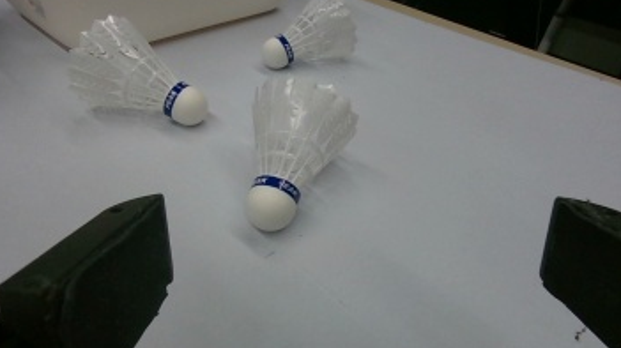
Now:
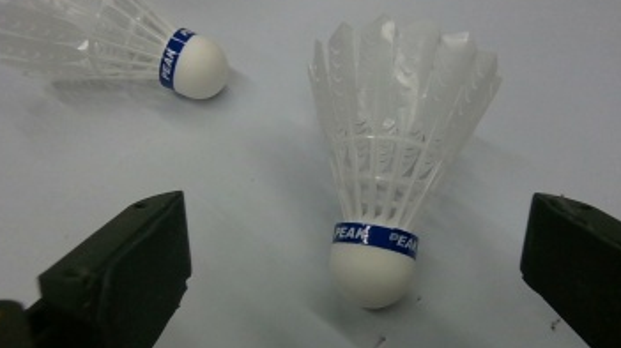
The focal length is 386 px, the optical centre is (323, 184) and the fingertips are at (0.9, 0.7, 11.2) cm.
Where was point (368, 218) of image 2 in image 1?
[272, 173]
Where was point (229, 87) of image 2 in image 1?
[206, 121]
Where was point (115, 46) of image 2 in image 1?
[141, 86]
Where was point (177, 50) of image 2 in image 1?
[177, 92]
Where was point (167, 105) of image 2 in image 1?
[164, 128]
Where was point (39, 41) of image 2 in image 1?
[98, 77]
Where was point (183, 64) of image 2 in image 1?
[179, 100]
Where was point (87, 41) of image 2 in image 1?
[125, 81]
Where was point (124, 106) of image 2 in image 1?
[136, 125]
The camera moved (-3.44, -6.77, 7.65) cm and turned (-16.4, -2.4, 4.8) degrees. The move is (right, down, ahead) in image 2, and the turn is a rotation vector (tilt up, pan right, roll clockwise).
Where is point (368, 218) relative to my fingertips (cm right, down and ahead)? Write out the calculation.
Same point in image 1: (272, 173)
Lens distortion: small
Corrected for the turn = (272, 173) rotated by (16.4, 2.4, -4.8) degrees = (281, 63)
Parallax in y = 63 - 218 = -155 px
Pixels from centre = 63 - 184 = -121 px
Depth = (focal length * move down - pixels from centre * move ahead) / parallax = (386 * (-6.77) - (-121) * 7.65) / (-155) = (-2613.22 - (-925.65)) / (-155) = -1687.57 / (-155) = 10.9 cm
Right of the camera = (x - centre x) * depth / focal length = (368 - 323) * 10.9 / 386 = 1.3 cm
Down from the camera = (y - centre y) * depth / focal length = (218 - 184) * 10.9 / 386 = 1.0 cm
From the fingertips = (right, down, depth) - fingertips = (1.3, 1.0, 10.9) - (0.9, 0.7, 11.2) = (0.4, 0.3, -0.3) cm
Between the fingers? yes
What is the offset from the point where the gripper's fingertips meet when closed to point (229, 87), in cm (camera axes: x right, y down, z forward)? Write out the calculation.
Same point in image 1: (206, 121)
Lens distortion: small
Corrected for the turn = (206, 121) rotated by (16.4, 2.4, -4.8) degrees = (204, 11)
Parallax in y = 11 - 87 = -76 px
Pixels from centre = 11 - 184 = -173 px
Depth = (focal length * move down - pixels from centre * move ahead) / parallax = (386 * (-6.77) - (-173) * 7.65) / (-76) = (-2613.22 - (-1323.45)) / (-76) = -1289.77 / (-76) = 17.0 cm
Right of the camera = (x - centre x) * depth / focal length = (229 - 323) * 17.0 / 386 = -4.1 cm
Down from the camera = (y - centre y) * depth / focal length = (87 - 184) * 17.0 / 386 = -4.3 cm
From the fingertips = (right, down, depth) - fingertips = (-4.1, -4.3, 17.0) - (0.9, 0.7, 11.2) = (-5.0, -5.0, 5.8) cm
Between the fingers? no
